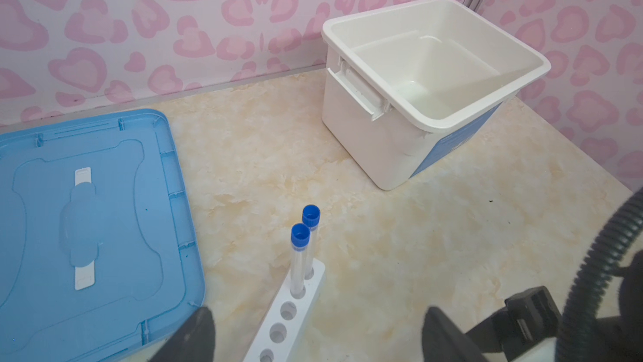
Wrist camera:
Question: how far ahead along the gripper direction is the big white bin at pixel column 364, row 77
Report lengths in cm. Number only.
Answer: 31.9

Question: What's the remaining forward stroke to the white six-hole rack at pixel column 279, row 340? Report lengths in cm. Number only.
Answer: 12.6

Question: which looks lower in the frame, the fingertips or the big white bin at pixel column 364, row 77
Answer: the fingertips

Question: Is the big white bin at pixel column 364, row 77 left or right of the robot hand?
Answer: right

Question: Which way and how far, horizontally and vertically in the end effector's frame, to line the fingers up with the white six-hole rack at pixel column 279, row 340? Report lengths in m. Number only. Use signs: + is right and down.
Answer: (-0.034, 0.202)

